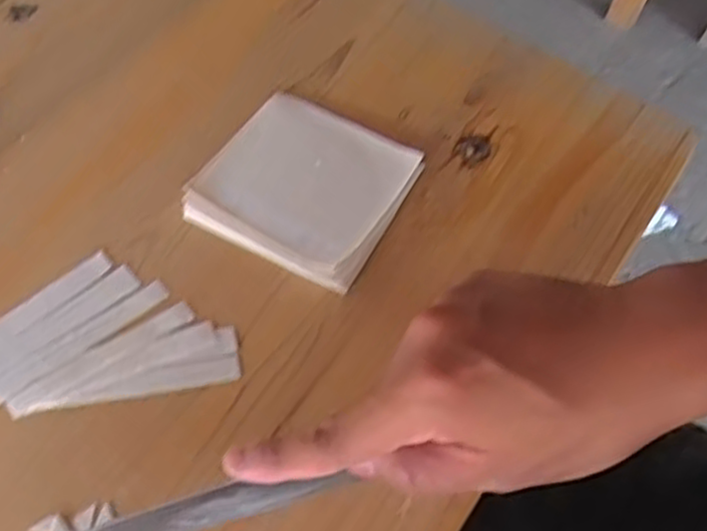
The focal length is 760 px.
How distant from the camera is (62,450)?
0.35 m

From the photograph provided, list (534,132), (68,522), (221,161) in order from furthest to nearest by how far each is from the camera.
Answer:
(534,132) → (221,161) → (68,522)

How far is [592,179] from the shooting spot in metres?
0.46

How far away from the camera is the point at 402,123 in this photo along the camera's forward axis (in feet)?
1.56

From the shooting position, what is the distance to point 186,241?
417 mm

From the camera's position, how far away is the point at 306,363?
387 mm

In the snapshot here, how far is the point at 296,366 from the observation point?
385 mm

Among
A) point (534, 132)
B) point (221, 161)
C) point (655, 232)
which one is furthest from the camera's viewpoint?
point (655, 232)

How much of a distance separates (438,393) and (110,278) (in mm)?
203

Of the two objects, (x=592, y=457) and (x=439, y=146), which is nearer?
(x=592, y=457)

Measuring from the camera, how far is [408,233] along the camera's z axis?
17.03 inches

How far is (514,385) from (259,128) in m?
0.24

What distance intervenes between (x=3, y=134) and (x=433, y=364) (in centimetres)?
30.8

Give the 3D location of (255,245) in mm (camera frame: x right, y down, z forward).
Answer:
(-54, -11, 416)

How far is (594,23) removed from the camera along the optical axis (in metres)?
1.67

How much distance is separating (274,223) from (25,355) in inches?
5.80

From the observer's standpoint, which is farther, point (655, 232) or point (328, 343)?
point (655, 232)

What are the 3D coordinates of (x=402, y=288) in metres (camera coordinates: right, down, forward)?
(0.027, 0.013, 0.420)

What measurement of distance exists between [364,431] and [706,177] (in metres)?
1.43

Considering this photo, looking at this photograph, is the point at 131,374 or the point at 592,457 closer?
the point at 592,457

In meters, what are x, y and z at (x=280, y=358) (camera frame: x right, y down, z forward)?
(-0.037, 0.048, 0.386)

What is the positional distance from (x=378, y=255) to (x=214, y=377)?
0.11 m

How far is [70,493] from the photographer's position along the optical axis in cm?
34.5
